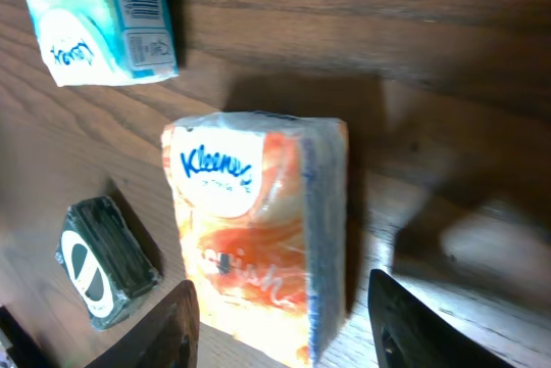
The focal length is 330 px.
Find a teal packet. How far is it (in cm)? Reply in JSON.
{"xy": [104, 37], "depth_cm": 10.7}
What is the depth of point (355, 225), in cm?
10.4
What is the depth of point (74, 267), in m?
0.20
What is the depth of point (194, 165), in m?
0.09
